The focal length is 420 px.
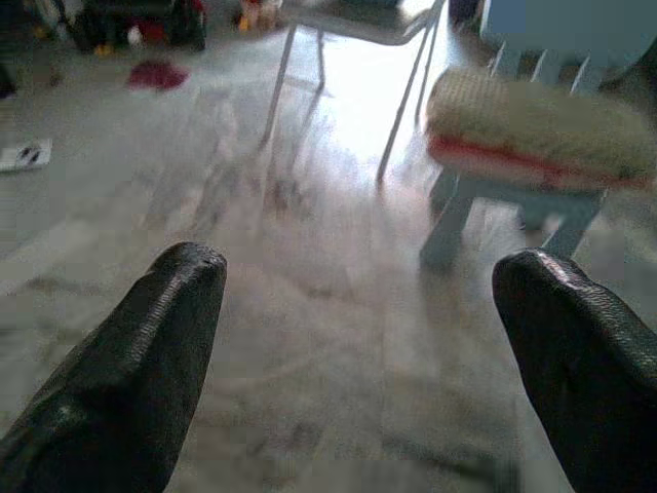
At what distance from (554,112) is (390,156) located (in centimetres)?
59.2

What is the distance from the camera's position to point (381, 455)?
0.78 meters

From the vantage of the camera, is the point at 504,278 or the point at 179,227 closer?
the point at 504,278

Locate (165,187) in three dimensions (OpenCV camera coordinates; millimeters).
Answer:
(-476, -167, 1190)

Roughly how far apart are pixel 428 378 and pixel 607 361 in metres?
0.86

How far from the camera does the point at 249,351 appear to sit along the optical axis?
2.892 feet

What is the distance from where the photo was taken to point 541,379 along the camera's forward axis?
0.08m

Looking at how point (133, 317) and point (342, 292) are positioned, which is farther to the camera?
point (342, 292)

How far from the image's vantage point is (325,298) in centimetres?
97.7

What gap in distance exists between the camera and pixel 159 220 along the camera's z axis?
1.10m

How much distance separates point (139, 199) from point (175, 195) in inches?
3.72

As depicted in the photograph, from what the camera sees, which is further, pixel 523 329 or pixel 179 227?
pixel 179 227

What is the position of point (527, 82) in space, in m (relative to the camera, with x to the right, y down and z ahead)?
(0.423, -0.358, 0.914)

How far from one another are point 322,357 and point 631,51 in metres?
0.91

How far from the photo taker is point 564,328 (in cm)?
7.5

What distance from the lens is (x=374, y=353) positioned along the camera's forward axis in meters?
0.90

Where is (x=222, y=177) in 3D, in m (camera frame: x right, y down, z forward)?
(-0.327, -0.203, 1.234)

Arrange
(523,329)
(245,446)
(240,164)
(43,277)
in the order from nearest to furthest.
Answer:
(523,329) < (245,446) < (43,277) < (240,164)

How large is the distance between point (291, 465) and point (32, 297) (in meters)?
0.67

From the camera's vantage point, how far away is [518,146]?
2.609ft

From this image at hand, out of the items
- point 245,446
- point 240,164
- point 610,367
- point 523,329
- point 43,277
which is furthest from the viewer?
point 240,164

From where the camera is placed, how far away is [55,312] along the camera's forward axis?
0.90 m

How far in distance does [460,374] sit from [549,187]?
0.42 meters
